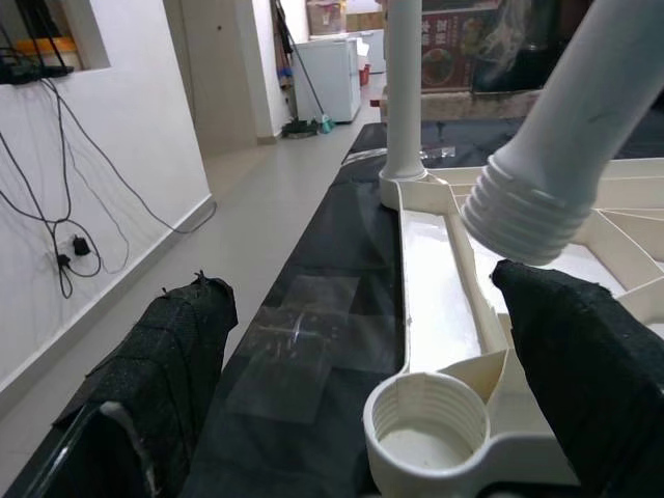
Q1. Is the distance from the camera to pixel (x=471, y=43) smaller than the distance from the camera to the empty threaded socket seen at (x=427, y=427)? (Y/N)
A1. N.

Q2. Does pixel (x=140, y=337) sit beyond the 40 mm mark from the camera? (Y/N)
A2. Y.

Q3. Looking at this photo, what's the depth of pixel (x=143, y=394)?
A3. I'd estimate 0.062 m.

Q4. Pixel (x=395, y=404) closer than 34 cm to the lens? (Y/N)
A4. Y.

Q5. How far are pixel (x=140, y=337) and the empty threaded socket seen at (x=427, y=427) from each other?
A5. Approximately 0.167 m.

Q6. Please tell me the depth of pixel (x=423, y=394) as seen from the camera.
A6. I'd estimate 0.204 m.

